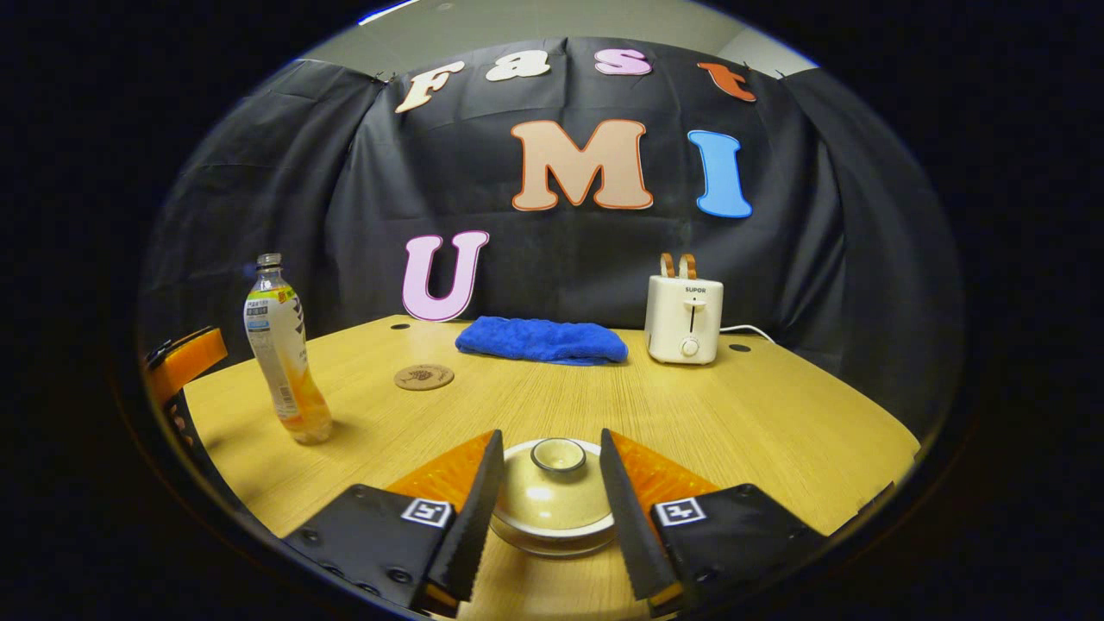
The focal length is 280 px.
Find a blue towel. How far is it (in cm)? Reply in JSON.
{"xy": [542, 341], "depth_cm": 54.1}
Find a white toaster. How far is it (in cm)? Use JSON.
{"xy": [686, 314], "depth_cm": 45.1}
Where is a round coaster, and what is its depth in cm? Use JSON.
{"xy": [423, 377], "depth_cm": 39.5}
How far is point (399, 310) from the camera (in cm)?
84.3
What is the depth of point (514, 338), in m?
0.547
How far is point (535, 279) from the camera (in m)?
0.757
